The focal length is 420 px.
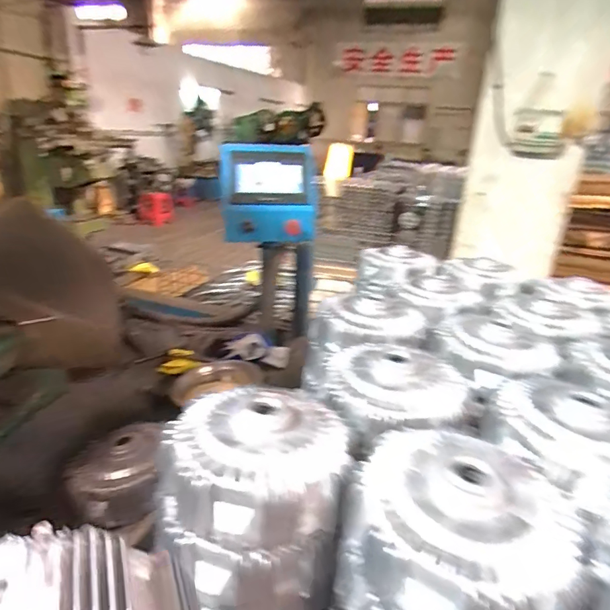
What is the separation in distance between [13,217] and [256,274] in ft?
3.80

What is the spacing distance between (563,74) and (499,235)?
52.1 centimetres

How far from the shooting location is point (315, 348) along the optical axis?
74.8 cm

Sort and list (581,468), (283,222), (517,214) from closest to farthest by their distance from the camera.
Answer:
(581,468)
(283,222)
(517,214)

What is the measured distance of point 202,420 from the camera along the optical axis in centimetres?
43.5

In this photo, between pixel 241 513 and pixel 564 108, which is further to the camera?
pixel 564 108

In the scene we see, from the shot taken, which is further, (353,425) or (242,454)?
(353,425)

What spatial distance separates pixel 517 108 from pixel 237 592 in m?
1.53

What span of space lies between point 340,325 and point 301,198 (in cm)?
49.9

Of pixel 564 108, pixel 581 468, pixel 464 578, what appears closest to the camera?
pixel 464 578

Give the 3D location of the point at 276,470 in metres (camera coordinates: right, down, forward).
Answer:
(-0.026, 0.149, 0.383)

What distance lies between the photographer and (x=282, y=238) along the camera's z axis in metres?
1.07

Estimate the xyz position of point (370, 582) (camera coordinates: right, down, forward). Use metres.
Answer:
(0.055, 0.231, 0.353)

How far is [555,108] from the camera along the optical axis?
4.376 feet

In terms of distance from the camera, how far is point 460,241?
5.323 ft

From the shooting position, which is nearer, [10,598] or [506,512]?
[10,598]

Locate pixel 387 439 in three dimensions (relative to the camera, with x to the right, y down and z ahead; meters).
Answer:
(0.085, 0.139, 0.438)

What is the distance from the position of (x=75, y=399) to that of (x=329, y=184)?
807 mm

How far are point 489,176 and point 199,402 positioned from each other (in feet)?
4.56

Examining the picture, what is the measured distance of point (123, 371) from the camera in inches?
42.01

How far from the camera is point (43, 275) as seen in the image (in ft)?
3.43

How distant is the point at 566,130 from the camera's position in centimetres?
137.5

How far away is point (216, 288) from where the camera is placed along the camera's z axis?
77.31 inches
